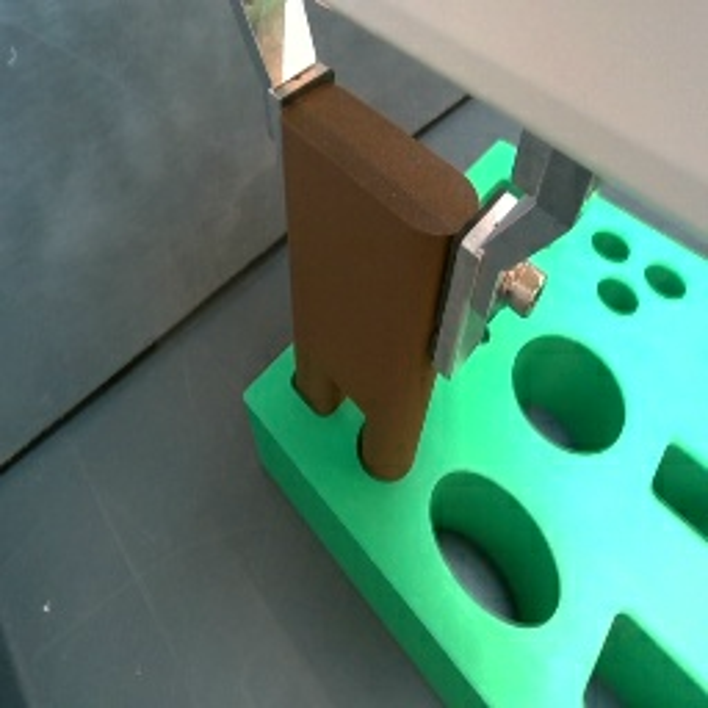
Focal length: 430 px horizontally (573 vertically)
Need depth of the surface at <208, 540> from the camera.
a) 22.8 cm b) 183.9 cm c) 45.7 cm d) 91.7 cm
a) 22.8 cm
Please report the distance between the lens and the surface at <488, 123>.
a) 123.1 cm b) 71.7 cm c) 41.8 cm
c) 41.8 cm
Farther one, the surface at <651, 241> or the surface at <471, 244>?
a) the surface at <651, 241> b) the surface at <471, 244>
a) the surface at <651, 241>
